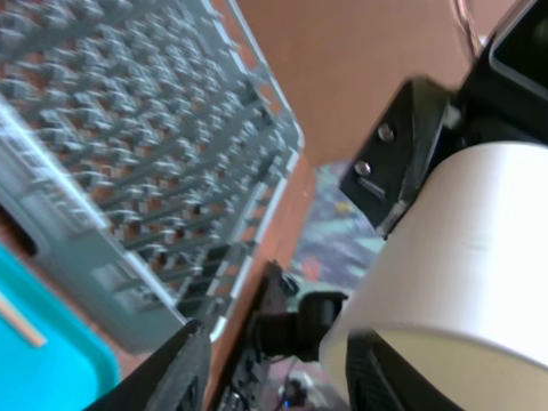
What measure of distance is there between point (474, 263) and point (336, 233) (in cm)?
100.5

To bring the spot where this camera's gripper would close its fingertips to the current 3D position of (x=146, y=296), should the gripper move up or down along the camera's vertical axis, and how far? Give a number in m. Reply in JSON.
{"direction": "down", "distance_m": 0.051}

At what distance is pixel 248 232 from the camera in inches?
20.18

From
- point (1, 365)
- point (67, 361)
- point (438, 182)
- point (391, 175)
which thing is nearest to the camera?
point (438, 182)

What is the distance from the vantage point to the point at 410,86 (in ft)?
0.528

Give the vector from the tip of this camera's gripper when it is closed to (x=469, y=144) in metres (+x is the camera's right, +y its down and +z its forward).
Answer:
(0.091, -0.062, 0.076)

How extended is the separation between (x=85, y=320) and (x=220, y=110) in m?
0.390

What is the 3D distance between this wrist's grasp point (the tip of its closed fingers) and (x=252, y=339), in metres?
0.471

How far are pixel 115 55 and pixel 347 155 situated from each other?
1.901 ft

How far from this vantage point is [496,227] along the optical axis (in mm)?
92

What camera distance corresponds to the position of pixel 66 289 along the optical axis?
0.356 meters

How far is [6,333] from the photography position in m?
0.311

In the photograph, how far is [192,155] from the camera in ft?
1.795

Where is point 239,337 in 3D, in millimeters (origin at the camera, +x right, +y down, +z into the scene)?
(-51, 195, 548)

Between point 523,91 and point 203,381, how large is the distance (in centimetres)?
17.3

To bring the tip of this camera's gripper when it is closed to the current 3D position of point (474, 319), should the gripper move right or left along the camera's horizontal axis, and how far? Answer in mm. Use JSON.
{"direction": "right", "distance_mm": 39}

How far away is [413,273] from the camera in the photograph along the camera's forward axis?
0.295 feet

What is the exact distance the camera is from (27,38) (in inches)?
14.91

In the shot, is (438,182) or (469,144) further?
(469,144)

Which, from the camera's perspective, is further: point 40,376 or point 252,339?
point 252,339

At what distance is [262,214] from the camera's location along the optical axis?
0.532 meters

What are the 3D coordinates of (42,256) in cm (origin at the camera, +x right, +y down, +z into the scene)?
(-20.7, 4.6, 33.3)

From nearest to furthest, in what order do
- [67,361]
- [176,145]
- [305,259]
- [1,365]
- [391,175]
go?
[391,175] → [1,365] → [67,361] → [176,145] → [305,259]

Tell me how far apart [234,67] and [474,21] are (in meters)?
0.477

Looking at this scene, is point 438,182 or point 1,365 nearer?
point 438,182

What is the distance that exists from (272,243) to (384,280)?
1.964ft

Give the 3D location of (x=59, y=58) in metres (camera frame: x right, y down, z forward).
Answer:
(-0.236, -0.162, 0.409)
